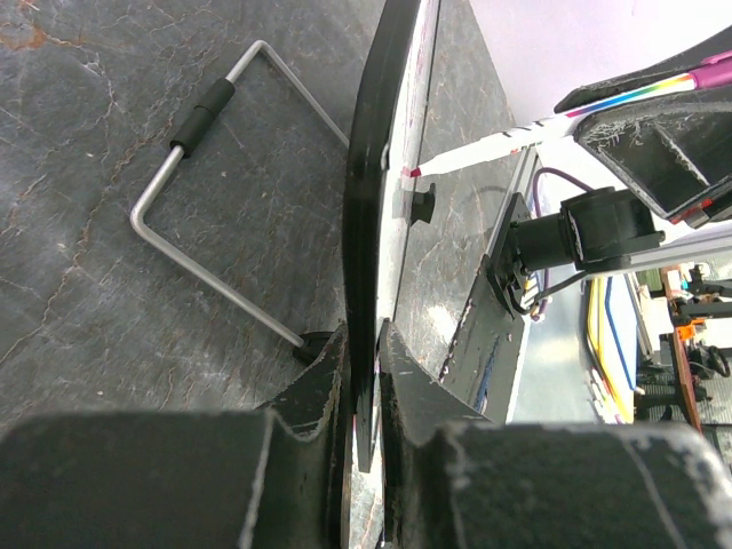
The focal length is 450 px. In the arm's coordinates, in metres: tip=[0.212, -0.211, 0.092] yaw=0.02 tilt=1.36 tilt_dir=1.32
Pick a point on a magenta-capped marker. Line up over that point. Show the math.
Magenta-capped marker: at (715, 71)
Going straight down, the gripper lands at: (217, 364)
Gap right in the picture: about 0.097 m
Gap up in the picture: about 0.114 m
Picture right, in the arm's axes = (cos(yaw), sin(yaw)) = (cos(0.02), sin(0.02)) = (1.000, 0.020)
Picture up, in the arm's axes = (-sin(yaw), cos(yaw)) = (-0.020, 1.000)
Move = gap right * picture right + gap up * picture up = 0.097 * (1.000, 0.020) + 0.114 * (-0.020, 1.000) = (0.095, 0.116) m
New position = tip + move = (0.212, -0.211) + (0.095, 0.116) = (0.307, -0.095) m
Distance to move = sqrt(0.095^2 + 0.116^2) = 0.150 m
Already lined up (within 0.02 m)? 0.150 >= 0.02, so no
